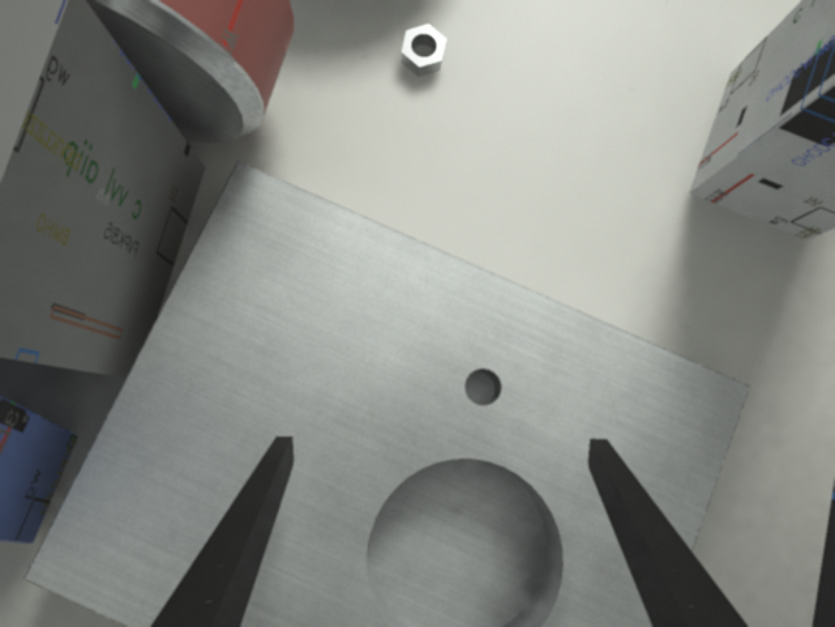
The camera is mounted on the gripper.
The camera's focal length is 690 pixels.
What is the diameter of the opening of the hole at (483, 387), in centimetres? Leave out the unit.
1

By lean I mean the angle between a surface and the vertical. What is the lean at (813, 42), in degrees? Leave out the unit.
0

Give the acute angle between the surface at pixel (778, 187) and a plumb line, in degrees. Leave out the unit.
0

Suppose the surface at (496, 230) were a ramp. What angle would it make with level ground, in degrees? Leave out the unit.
0

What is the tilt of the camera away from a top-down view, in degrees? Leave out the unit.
9

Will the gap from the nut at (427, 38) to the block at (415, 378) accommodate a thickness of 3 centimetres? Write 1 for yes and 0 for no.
1

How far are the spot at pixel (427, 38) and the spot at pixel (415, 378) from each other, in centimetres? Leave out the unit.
11

